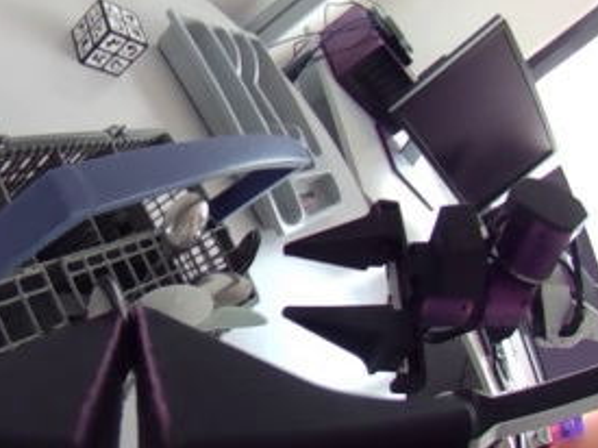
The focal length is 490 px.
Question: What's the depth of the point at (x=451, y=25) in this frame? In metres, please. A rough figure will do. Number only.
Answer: 2.12

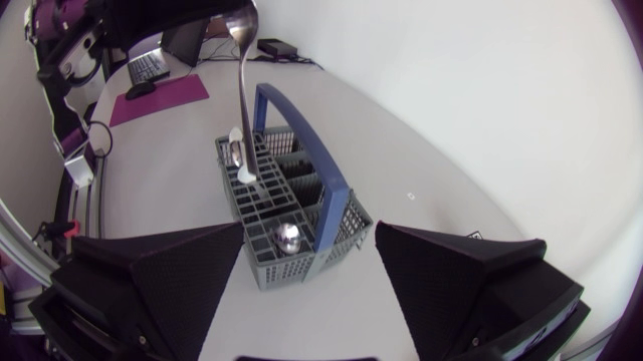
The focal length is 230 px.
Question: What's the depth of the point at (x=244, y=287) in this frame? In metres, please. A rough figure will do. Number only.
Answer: 0.29

